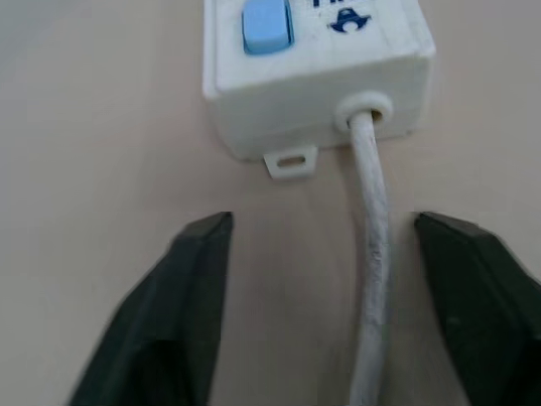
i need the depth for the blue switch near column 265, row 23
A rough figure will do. 10cm
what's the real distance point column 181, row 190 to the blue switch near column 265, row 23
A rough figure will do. 6cm
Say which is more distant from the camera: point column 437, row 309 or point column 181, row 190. point column 181, row 190
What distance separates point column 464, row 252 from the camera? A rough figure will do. 8cm
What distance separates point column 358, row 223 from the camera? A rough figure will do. 11cm
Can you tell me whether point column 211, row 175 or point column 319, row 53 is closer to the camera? point column 319, row 53
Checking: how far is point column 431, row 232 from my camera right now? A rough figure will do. 9cm
